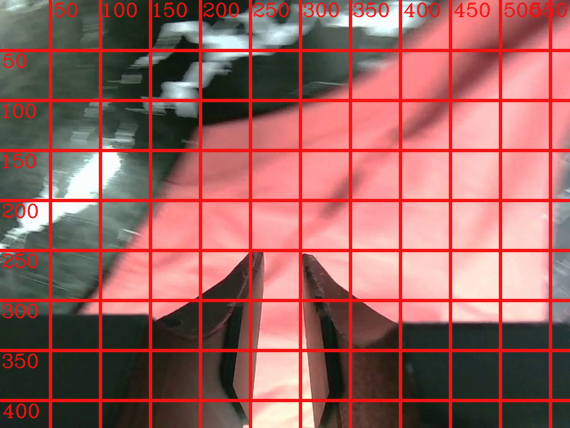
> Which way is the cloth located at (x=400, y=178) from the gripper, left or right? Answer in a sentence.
The answer is right.
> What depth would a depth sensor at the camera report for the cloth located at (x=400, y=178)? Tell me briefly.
Around 19.3 cm.
